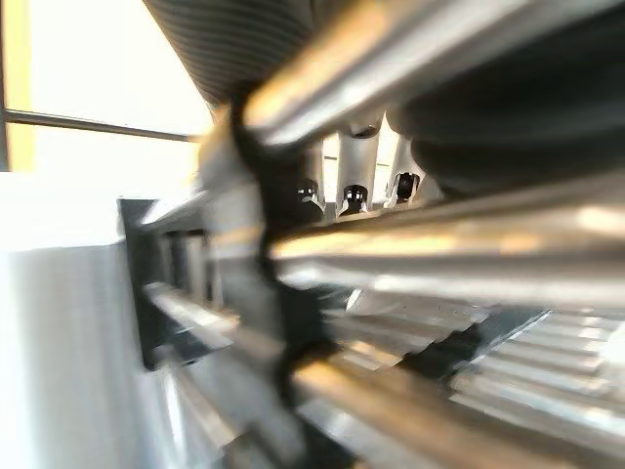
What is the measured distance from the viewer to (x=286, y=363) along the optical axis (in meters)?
0.053

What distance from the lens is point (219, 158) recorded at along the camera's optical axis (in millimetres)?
52

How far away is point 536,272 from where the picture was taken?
0.030 m

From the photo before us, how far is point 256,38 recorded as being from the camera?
0.171ft

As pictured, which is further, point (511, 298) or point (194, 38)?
point (194, 38)

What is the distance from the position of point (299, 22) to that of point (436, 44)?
0.030 m

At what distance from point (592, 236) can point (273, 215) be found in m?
0.041

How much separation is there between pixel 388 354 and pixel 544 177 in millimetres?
51

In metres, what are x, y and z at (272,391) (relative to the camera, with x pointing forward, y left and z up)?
(0.055, 0.009, -0.025)

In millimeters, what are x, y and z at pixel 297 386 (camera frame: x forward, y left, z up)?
(52, 4, -23)

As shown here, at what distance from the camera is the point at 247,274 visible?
55mm

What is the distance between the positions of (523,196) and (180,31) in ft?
0.196

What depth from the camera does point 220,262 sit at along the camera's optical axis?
0.202ft

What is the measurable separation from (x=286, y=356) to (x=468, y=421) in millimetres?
28

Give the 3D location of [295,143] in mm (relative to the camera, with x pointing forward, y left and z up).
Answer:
(48, 4, 17)

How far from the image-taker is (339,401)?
47 mm

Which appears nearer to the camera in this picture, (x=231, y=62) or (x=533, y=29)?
(x=533, y=29)

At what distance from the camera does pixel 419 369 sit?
0.071m

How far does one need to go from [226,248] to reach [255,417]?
0.034m

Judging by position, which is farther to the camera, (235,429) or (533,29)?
(235,429)

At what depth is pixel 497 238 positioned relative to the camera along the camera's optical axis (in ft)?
0.104
